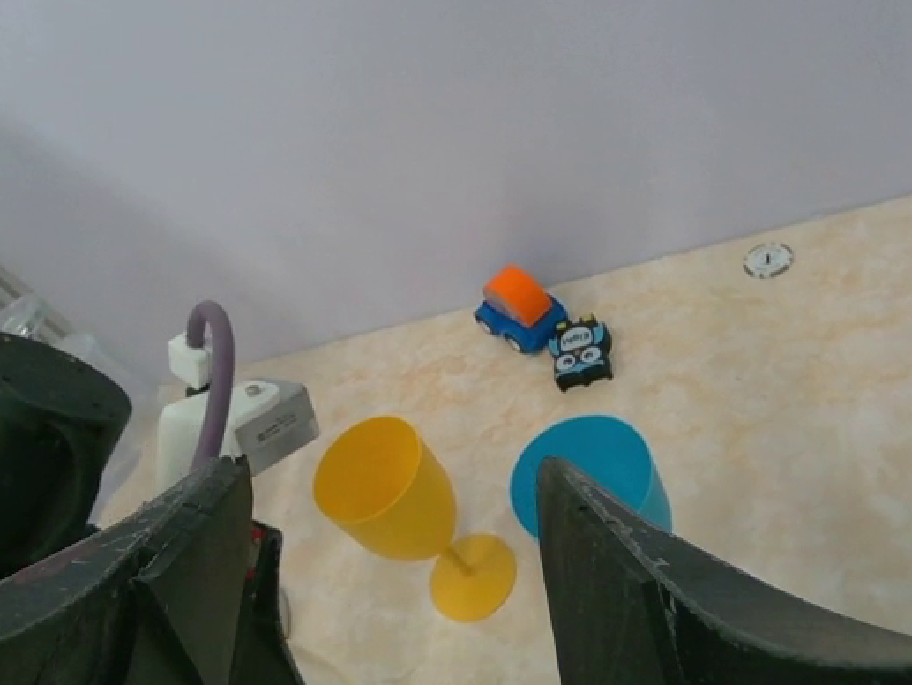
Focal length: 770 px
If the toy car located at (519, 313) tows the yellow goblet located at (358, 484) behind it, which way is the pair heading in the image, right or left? Right.
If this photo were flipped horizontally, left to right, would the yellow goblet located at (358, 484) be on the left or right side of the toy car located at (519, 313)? Right.
